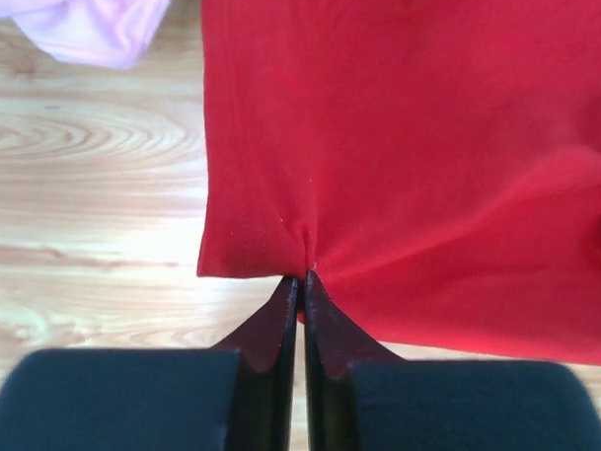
**Checking: how far is the surface at x=504, y=294 from my camera right now? A rough figure will do.**
In this image, the depth of the surface at x=504, y=294 is roughly 26 cm.

**What margin of depth does the surface at x=75, y=220 have over the surface at x=516, y=77? A rough figure will do.**
The surface at x=75, y=220 is farther from the camera than the surface at x=516, y=77 by 9 cm.

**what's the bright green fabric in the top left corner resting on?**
the fabric in that corner is actually pale purple, and it's on a light wood-grain surface.

**How far is the spot located at x=425, y=134 away from the surface at x=366, y=177? A rough figure will do.**
Straight-line distance, the spot located at x=425, y=134 to the surface at x=366, y=177: 6 cm.

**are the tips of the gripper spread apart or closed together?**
the tips are closed together.

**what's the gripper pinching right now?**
the edge of a red cloth

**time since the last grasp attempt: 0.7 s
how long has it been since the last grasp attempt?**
0.7 s

**camera to the surface at x=83, y=292 longer than camera to the spot located at x=425, y=134? Return a boolean.**
true

